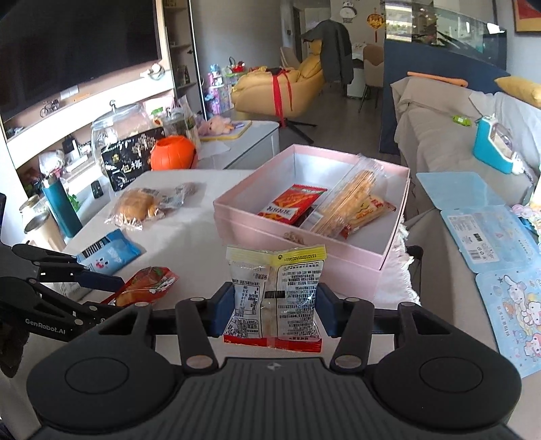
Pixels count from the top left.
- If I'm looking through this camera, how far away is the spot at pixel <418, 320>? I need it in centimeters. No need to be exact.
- Approx. 8 centimetres.
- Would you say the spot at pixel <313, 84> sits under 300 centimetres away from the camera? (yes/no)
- Yes.
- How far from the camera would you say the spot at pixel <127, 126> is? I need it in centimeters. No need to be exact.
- Approx. 76 centimetres.
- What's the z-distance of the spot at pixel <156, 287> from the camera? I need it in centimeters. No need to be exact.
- Approx. 24 centimetres.
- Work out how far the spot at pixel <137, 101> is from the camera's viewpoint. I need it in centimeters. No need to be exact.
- Approx. 182 centimetres.
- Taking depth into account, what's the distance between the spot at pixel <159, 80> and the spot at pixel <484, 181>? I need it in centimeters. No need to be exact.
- Approx. 258 centimetres.
